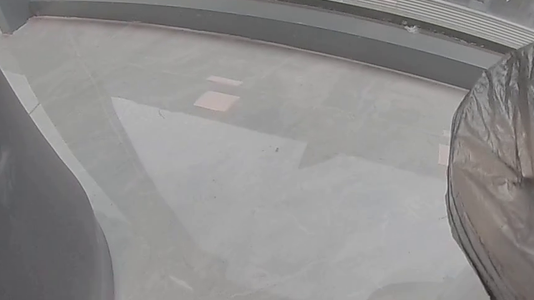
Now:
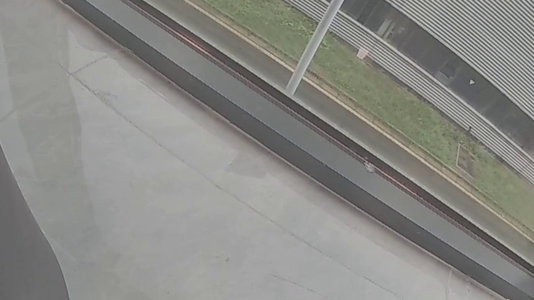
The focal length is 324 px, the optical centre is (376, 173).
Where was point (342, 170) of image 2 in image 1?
[382, 38]
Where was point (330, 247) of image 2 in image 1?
[395, 115]
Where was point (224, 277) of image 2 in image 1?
[277, 166]
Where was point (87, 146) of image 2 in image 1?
[114, 100]
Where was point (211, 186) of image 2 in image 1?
[246, 91]
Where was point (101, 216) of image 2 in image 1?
[135, 148]
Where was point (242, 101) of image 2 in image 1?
[256, 12]
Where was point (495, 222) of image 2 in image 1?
out of view
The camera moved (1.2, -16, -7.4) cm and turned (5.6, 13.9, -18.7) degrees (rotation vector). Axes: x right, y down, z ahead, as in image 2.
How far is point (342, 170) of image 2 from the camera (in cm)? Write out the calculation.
Match in image 1: (382, 38)
Lens distortion: too large to triangulate
Depth ~ 56.0 cm
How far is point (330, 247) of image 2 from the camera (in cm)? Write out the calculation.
Match in image 1: (395, 115)
Lens distortion: small
Corrected for the turn = (395, 115) rotated by (-5.6, -13.9, 18.7) degrees = (330, 143)
Disparity in y = 143 - 247 = -104 px
Pixels from centre = 143 - 173 = -30 px
Depth = (focal length * move down - pixels from centre * move ahead) / disparity = (324 * (-16) - (-30) * (-7.4)) / (-104) = (-5184 - 222) / (-104) = -5406 / (-104) = 52.0 cm
